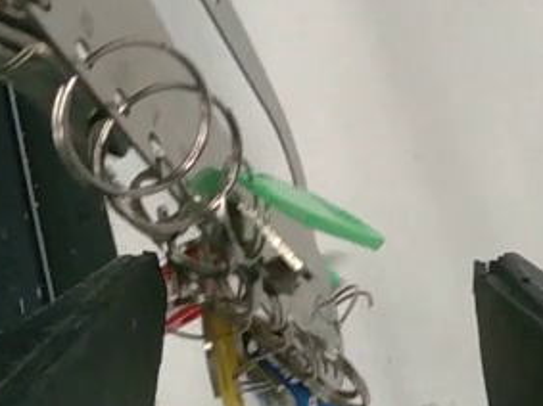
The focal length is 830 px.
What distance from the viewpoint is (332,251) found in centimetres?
39.5

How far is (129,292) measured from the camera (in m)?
0.12

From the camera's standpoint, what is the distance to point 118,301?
0.389 feet

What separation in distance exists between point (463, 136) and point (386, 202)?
0.174 feet

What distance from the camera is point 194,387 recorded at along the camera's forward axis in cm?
37.6

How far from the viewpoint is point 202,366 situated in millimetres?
380

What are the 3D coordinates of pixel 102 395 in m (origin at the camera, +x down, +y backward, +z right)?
(0.025, -0.109, -0.021)

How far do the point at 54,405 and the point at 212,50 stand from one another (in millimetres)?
367

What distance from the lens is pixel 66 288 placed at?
401 mm

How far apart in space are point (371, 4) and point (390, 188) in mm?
110

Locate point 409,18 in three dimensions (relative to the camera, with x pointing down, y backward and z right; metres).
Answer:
(-0.100, -0.442, 0.075)

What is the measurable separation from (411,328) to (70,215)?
174mm

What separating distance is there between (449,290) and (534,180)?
2.80 inches

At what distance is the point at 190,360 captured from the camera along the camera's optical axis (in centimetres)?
38.1

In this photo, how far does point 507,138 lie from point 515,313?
0.31 m

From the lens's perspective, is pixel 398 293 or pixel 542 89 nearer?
pixel 398 293

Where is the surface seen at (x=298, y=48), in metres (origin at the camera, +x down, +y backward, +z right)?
(-0.082, -0.439, 0.015)

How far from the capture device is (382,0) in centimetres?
44.8

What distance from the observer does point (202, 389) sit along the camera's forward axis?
0.38m
